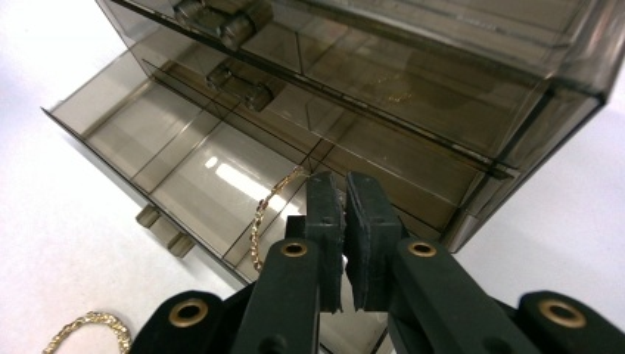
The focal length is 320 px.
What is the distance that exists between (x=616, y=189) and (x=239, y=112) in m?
0.201

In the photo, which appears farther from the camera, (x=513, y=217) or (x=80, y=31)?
(x=80, y=31)

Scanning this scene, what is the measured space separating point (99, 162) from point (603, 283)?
276 mm

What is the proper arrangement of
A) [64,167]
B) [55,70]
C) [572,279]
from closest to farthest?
[572,279] → [64,167] → [55,70]

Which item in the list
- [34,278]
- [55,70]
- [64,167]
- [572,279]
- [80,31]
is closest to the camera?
[572,279]

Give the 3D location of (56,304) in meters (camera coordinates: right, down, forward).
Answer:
(-0.128, 0.064, 0.159)

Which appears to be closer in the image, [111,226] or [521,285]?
[521,285]

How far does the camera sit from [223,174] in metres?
0.187

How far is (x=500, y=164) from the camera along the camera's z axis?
0.305ft

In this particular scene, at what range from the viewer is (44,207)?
0.190 meters

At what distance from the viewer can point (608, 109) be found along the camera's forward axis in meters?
0.184

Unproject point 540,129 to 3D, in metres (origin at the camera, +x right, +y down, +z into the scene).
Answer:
(0.055, -0.011, 0.077)

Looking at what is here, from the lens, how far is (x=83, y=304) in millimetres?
158

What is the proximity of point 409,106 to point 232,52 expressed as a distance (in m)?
0.081

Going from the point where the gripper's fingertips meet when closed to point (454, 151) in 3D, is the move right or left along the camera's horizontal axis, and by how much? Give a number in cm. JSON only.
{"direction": "right", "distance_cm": 3.6}

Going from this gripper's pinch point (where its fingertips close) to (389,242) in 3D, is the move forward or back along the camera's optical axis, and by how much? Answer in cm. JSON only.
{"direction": "back", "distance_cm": 3.8}

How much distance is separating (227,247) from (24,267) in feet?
0.370

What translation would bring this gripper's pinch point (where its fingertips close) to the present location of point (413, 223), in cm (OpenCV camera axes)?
(3.5, 1.4, 2.7)

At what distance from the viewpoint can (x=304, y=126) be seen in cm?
14.8

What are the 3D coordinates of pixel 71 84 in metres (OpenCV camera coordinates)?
(-0.186, -0.071, 0.246)

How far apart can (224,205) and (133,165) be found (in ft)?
0.227

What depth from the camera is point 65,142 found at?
0.707 feet

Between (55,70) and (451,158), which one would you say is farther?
(55,70)

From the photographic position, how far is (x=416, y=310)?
59mm

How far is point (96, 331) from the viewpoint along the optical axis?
151mm

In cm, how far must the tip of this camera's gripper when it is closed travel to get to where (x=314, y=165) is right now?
6.4

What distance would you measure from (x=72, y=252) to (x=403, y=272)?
18.5cm
